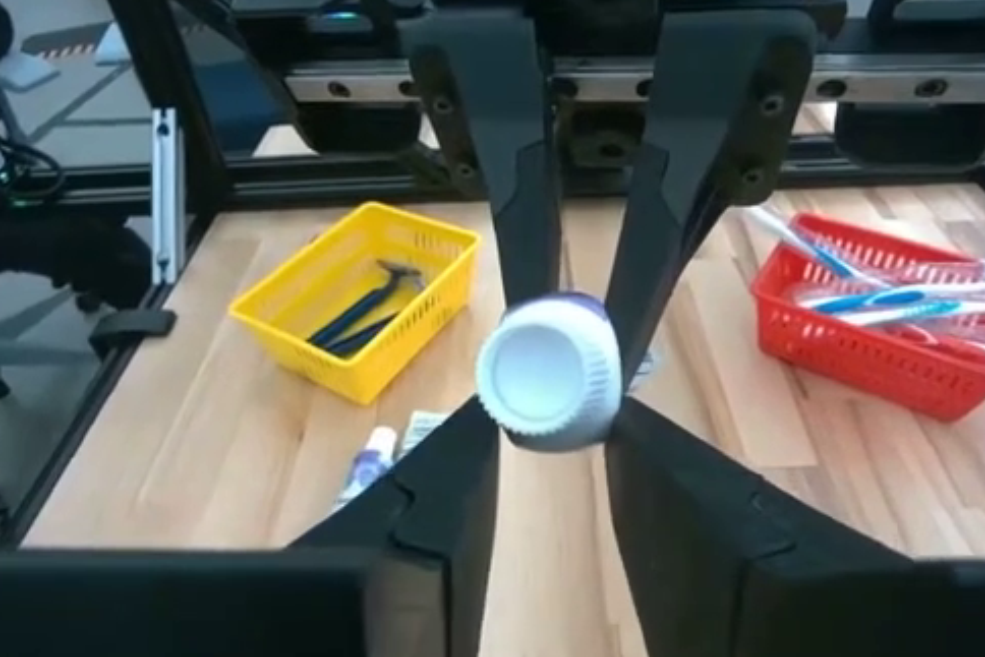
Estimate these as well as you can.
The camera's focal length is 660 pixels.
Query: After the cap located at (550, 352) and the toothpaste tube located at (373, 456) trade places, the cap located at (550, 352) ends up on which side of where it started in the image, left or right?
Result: left
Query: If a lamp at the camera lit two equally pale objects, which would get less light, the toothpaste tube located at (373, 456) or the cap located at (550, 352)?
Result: the toothpaste tube
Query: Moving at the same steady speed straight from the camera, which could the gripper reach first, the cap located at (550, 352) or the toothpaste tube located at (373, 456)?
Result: the cap
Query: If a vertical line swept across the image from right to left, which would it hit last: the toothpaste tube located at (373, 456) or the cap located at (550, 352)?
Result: the toothpaste tube
